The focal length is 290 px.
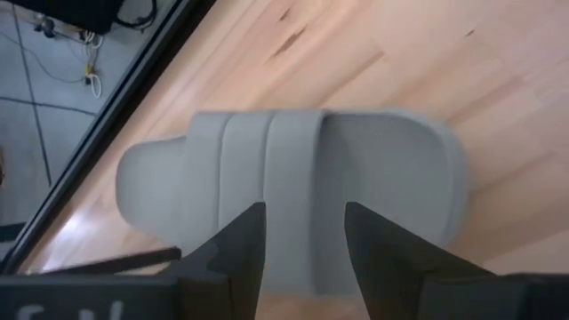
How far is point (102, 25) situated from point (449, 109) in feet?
8.20

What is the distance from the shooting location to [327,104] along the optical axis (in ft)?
0.58

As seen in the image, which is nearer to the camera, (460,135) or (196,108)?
(460,135)

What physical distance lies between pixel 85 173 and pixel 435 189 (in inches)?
15.13

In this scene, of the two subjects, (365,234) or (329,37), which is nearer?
(365,234)

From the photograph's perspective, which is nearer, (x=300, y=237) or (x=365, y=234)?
(x=365, y=234)

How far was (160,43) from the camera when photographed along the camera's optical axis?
248 millimetres

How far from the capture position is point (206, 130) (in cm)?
15.7

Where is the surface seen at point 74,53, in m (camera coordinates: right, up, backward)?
(-1.780, 0.928, -2.450)

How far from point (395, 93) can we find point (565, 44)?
67mm

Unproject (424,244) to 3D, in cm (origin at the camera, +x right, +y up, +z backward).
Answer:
(3.6, -2.1, -7.1)

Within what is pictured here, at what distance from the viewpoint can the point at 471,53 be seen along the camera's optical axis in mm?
135

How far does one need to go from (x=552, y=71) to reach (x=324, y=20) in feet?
0.38

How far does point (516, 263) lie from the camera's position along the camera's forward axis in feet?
0.41

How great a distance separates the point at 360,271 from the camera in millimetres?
90

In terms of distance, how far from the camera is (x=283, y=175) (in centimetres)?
13.8

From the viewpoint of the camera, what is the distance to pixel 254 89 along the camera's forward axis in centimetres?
21.0

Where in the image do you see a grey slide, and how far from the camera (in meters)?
(293, 200), 0.137 meters
